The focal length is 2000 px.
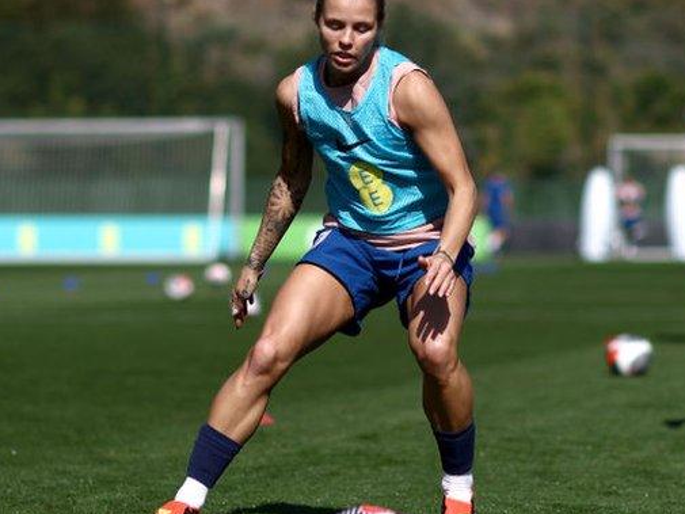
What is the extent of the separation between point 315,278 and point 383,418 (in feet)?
14.3

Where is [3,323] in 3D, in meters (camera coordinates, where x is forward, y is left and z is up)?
(19.47, 3.32, -0.65)

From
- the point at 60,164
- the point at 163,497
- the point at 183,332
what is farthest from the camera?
the point at 60,164

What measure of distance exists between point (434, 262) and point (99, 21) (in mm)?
47041

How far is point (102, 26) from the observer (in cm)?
4832

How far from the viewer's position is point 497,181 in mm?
38008

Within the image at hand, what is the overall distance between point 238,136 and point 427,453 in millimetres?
29829

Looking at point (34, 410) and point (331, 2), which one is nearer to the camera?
point (331, 2)

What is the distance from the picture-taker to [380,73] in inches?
272

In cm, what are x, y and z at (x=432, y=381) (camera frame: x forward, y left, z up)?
(714, -32, -44)

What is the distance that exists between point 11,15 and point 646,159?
1779 centimetres

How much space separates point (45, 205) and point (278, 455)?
1190 inches

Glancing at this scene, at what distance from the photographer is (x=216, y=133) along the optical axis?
39746 millimetres

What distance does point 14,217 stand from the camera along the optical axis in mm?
36038

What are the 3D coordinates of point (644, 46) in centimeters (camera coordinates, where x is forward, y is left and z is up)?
(5470, -821, 572)

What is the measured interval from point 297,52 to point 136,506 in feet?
141

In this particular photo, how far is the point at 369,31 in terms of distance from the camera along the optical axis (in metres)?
6.75

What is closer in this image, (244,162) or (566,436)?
(566,436)

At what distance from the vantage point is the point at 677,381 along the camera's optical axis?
13.7 meters

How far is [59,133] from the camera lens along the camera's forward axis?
39601 mm

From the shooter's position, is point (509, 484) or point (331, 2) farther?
point (509, 484)

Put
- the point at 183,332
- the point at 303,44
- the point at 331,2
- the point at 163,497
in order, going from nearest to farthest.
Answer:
1. the point at 331,2
2. the point at 163,497
3. the point at 183,332
4. the point at 303,44

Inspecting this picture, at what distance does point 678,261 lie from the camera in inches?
1426
